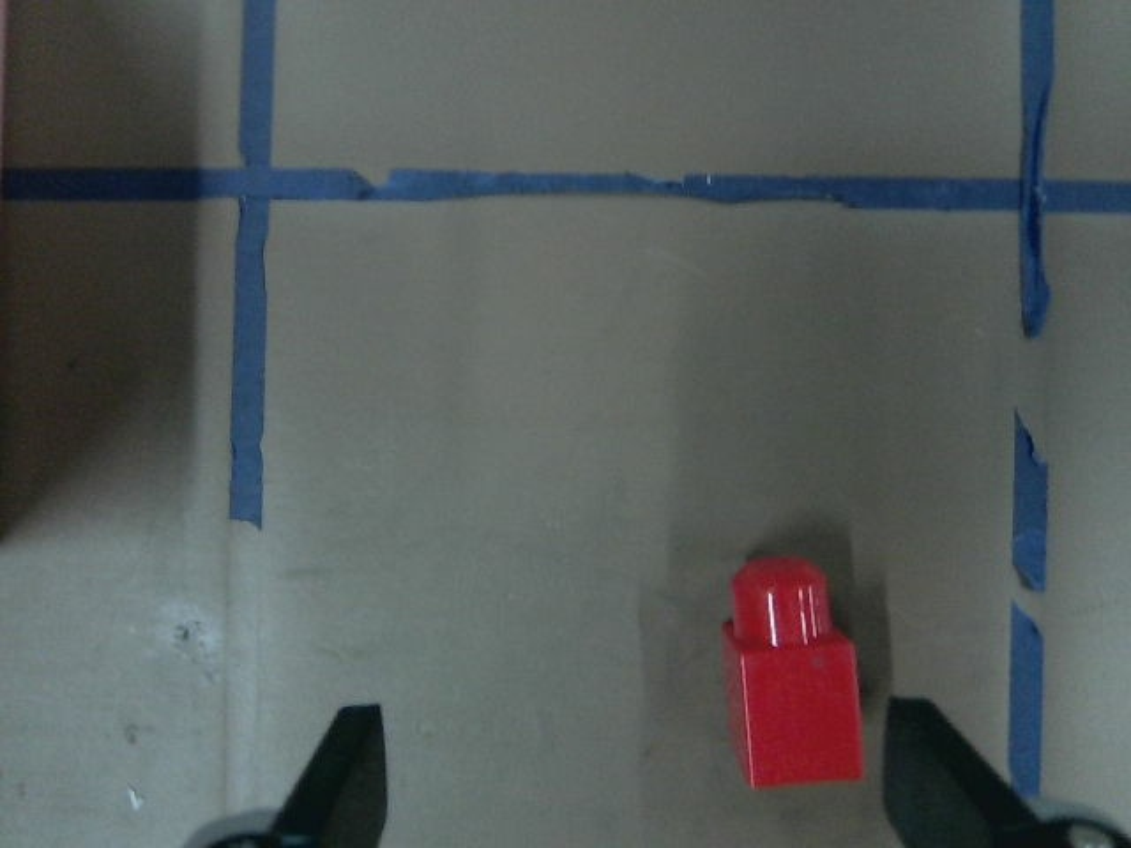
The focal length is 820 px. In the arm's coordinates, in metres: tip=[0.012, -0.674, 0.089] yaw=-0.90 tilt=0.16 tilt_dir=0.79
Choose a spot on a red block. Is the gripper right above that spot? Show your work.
Red block: pixel (790, 663)
Where the gripper would land: (615, 627)
Error right in the image ≈ 0.045 m
Error up in the image ≈ -0.004 m
Image right, in the arm's axes = (cos(yaw), sin(yaw)) = (cos(-0.90), sin(-0.90)) = (0.622, -0.783)
Image up, in the arm's axes = (-sin(yaw), cos(yaw)) = (0.783, 0.622)
Move = error right · image right + error up · image up = 0.045 · (0.622, -0.783) + (-0.004) · (0.783, 0.622) = (0.025, -0.038) m
Target = tip + move = (0.012, -0.674) + (0.025, -0.038) = (0.037, -0.712) m
Length of the move = √(0.025² + (-0.038)²) = 0.045 m
Lined up (within 0.02 m)? 0.045 ≥ 0.02, so no
